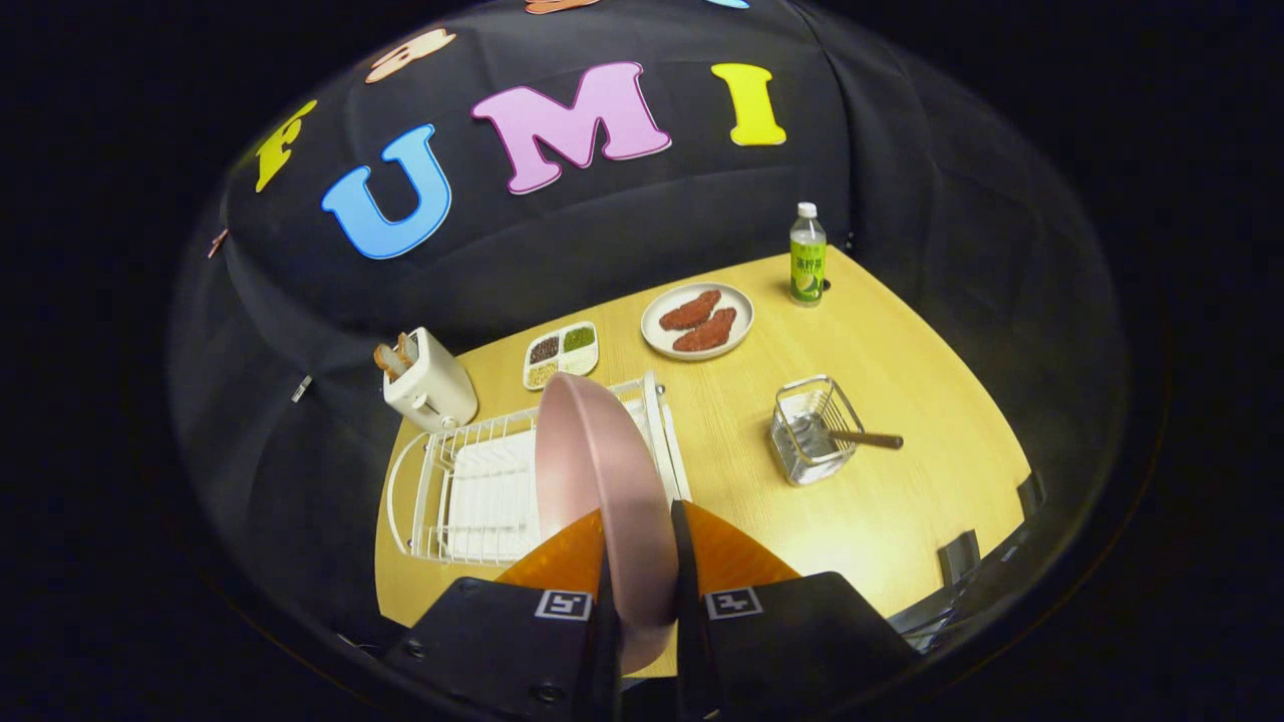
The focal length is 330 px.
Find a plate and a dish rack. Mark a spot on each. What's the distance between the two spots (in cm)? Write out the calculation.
Plate: pixel (684, 294), depth ≈ 61.7 cm
Dish rack: pixel (478, 459), depth ≈ 46.9 cm
Difference across the image ≈ 48.3 cm
Depth difference = 61.7 − 46.9 = 14.8 cm
Distance = √(difference across the image² + depth difference²) = √(48.3² + 14.8²) = 50.5 cm
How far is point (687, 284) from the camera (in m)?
0.618
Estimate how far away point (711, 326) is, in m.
0.539
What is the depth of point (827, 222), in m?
0.717
